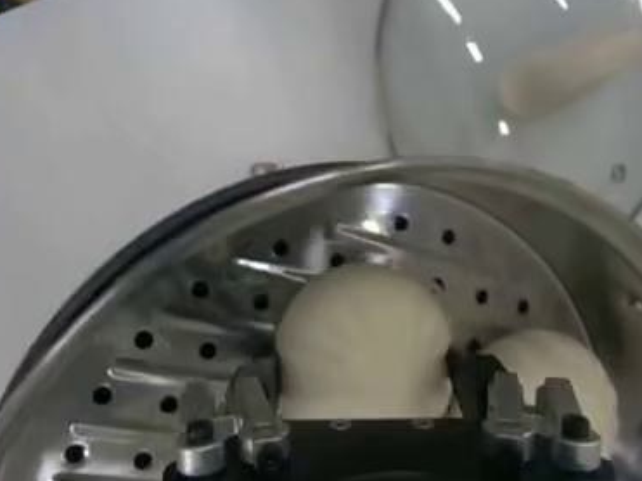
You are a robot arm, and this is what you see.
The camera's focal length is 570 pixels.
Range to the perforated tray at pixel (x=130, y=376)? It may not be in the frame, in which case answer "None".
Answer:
216 mm from the camera.
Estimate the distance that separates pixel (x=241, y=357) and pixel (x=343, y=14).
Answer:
They're about 253 mm apart.
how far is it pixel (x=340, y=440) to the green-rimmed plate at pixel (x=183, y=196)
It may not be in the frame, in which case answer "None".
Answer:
None
